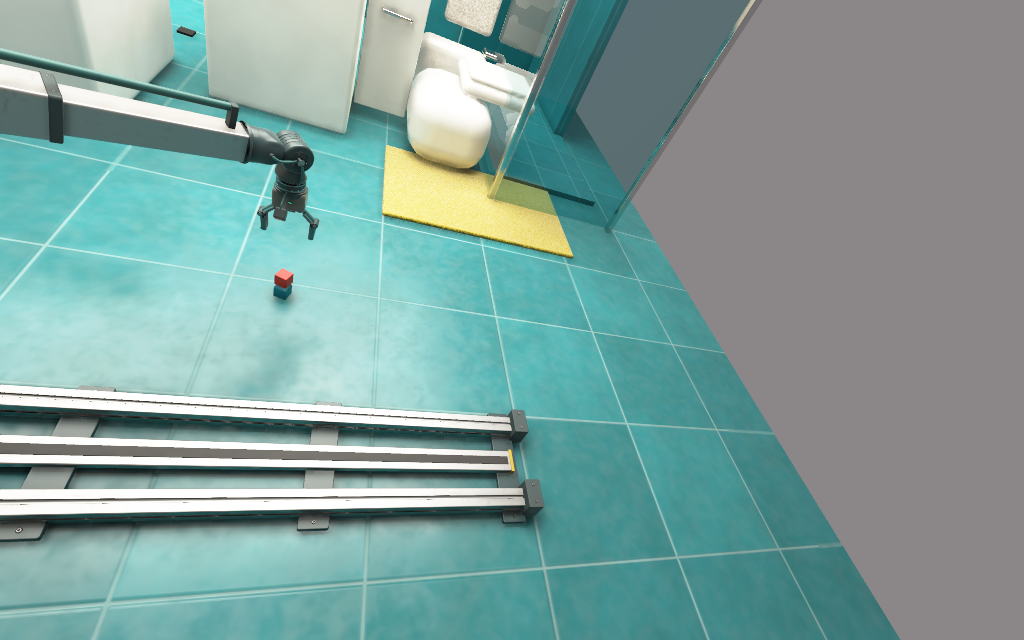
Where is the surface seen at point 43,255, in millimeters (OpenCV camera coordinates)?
(-1133, -156, 1074)

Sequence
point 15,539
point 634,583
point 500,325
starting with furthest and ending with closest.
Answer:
point 500,325, point 634,583, point 15,539

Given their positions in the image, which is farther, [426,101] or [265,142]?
[426,101]

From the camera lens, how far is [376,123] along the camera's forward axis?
2.184m

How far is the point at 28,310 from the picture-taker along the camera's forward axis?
0.975 meters

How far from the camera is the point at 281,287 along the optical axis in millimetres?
1239

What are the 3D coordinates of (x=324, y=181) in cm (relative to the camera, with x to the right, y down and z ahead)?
(-72.0, -53.2, 170.3)

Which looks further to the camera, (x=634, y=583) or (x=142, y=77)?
(x=142, y=77)

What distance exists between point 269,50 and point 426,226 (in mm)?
885

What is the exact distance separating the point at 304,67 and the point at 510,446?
166.5 centimetres

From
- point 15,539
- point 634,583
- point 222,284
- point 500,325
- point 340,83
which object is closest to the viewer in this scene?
point 15,539

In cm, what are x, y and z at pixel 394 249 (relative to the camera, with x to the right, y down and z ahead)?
(-42.1, -25.3, 159.0)

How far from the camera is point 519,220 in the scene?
2.040 metres

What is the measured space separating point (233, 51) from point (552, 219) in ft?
4.736

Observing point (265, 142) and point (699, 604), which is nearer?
point (265, 142)

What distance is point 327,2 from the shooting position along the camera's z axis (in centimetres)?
161.7

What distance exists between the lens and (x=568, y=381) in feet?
4.838

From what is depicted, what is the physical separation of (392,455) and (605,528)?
1.911 ft

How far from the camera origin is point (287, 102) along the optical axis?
1.837 meters

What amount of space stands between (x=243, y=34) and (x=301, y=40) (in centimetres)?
19.9

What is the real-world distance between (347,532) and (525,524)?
41.1cm

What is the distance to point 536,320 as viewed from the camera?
1626mm

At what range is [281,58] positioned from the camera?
1720mm
